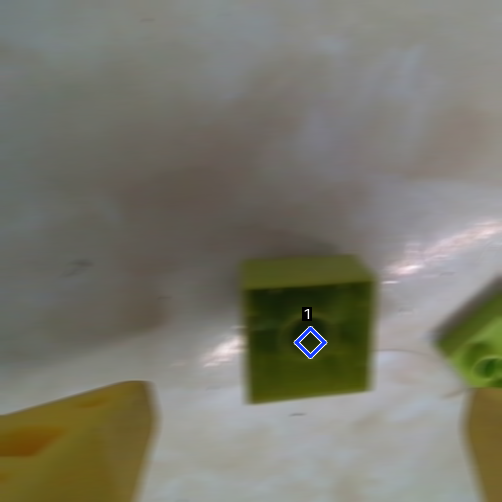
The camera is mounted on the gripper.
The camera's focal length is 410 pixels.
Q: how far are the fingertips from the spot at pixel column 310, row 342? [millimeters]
16 mm.
